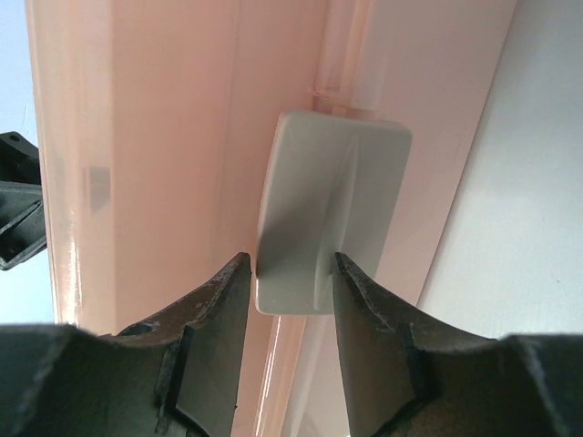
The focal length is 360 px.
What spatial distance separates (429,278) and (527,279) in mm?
64

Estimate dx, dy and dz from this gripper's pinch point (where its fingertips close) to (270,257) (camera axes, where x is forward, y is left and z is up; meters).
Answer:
(0.000, 0.008, 0.001)

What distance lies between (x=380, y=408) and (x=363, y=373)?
14 mm

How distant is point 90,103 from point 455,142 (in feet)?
0.60

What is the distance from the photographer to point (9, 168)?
1.006 ft

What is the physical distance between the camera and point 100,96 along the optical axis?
0.13m

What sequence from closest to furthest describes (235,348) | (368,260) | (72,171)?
(235,348) → (72,171) → (368,260)

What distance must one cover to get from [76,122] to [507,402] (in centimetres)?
14.7

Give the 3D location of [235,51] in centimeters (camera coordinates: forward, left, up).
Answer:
(13.7, 2.3, 6.5)

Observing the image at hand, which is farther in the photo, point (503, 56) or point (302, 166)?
point (503, 56)

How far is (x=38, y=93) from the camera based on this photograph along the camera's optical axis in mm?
124

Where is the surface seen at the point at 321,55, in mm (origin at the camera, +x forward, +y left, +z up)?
(146, -11, 68)

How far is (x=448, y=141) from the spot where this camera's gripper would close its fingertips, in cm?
12.2

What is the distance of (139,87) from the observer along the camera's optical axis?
0.13m

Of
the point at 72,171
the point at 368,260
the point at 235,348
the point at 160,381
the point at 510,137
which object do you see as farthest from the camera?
the point at 510,137

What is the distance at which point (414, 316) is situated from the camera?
8.3 centimetres

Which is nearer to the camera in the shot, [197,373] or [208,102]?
[197,373]

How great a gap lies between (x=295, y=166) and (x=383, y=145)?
3.5cm

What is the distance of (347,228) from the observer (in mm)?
149

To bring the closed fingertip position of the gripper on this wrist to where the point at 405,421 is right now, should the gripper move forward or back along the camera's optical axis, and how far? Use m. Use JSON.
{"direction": "back", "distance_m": 0.087}

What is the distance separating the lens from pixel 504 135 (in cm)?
19.5

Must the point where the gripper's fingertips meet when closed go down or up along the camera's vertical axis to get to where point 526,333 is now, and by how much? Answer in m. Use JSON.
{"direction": "down", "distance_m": 0.045}

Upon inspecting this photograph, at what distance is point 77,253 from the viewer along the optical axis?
0.486 ft

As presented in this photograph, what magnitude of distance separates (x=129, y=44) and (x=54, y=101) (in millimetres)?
34

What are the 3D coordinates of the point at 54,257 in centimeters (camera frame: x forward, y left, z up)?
(14.8, 10.1, -1.6)

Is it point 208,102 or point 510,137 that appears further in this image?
point 510,137

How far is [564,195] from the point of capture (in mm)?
171
